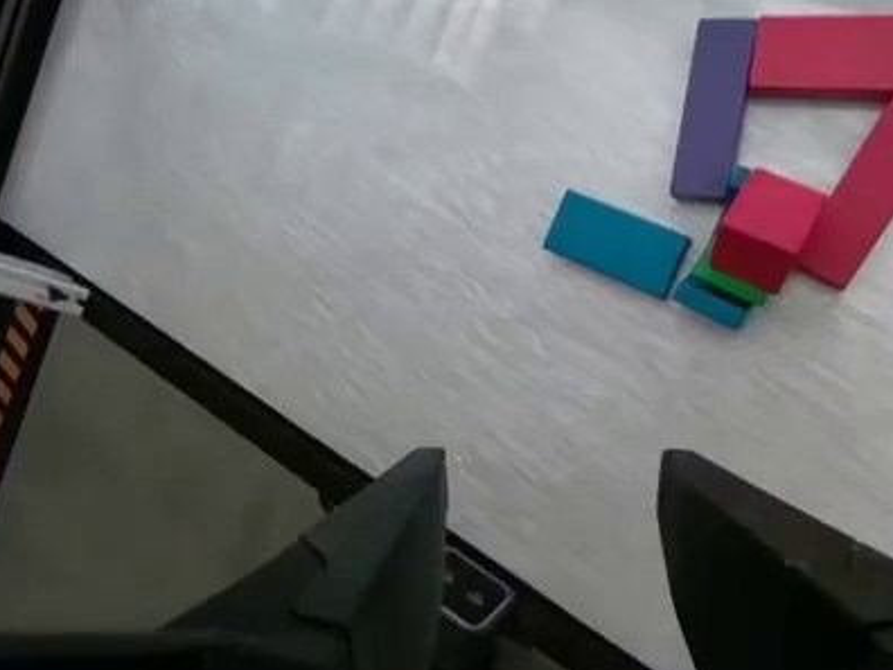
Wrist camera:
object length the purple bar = 3.0 in.
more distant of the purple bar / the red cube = The purple bar.
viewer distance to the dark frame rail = 17.1 in.
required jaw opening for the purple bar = 1.0 in.
